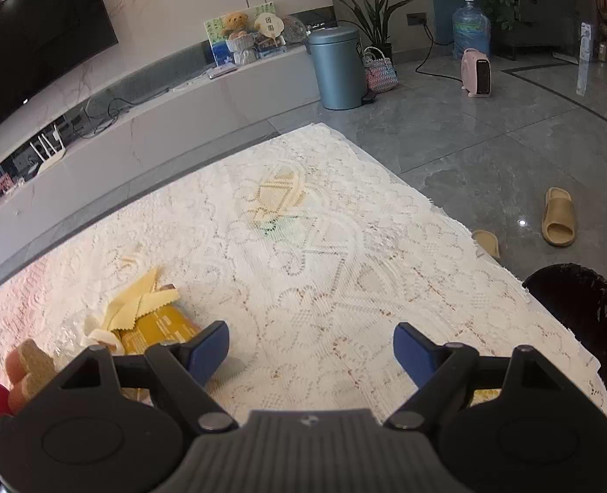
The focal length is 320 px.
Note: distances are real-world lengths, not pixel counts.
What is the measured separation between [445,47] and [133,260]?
237.3 centimetres

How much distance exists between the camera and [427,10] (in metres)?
1.618

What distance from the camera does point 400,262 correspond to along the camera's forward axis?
27.7 centimetres

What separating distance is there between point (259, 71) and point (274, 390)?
1.483 meters

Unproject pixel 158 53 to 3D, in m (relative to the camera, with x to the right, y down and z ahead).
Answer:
(-0.739, -0.976, 1.322)

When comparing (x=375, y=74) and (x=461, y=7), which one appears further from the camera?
(x=461, y=7)

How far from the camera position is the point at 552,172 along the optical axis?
87.5 cm

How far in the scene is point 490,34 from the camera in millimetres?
1574

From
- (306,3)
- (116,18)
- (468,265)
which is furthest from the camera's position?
(306,3)

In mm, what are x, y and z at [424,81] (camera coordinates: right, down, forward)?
(666, -924, 1562)

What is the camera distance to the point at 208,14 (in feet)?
4.222

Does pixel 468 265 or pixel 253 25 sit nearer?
pixel 468 265

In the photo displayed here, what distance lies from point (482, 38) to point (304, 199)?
2.143m

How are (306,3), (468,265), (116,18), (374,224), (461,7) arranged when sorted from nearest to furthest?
(468,265) → (374,224) → (116,18) → (306,3) → (461,7)

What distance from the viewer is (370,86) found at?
147.3cm

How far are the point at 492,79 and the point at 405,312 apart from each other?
191.3 centimetres

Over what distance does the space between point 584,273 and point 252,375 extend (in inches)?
20.53

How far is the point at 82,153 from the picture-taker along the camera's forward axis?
1.259 metres

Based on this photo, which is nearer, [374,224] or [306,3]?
[374,224]

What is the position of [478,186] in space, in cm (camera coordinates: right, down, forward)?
(54.5, -18.8, 90.5)

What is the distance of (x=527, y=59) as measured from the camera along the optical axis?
5.738 feet

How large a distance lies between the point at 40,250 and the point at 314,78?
1660mm

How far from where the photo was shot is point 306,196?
37.0 cm
